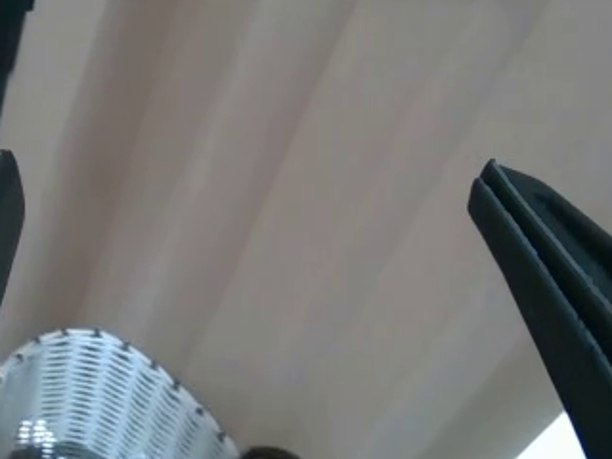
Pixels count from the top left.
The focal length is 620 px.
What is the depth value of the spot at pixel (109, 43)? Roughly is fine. Depth: 59 cm.
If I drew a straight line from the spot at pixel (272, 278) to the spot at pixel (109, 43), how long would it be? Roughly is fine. Approximately 37 cm.
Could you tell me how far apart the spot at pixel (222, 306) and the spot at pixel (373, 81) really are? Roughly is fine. Estimated: 37 cm.
